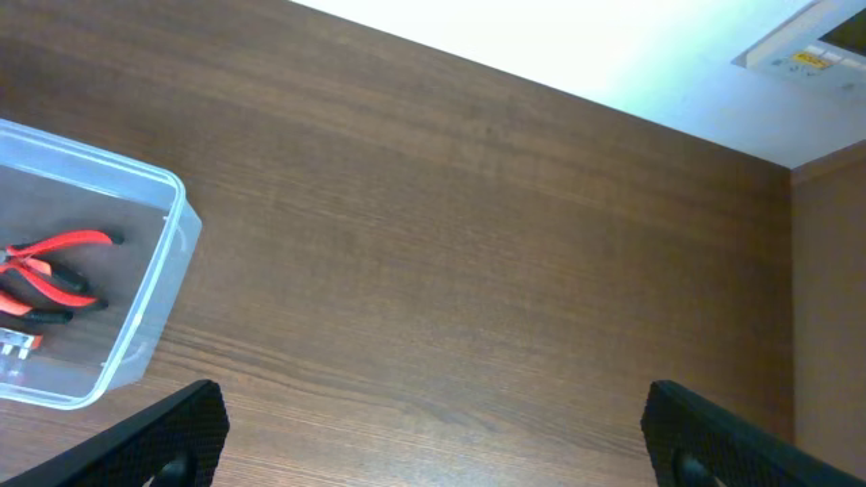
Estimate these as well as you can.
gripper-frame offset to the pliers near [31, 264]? Left 13.7 in; down 4.1 in; forward 10.4 in
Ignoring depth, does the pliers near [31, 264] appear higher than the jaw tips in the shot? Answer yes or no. Yes
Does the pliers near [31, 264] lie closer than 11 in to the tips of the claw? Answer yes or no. No
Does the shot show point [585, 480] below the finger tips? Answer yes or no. Yes
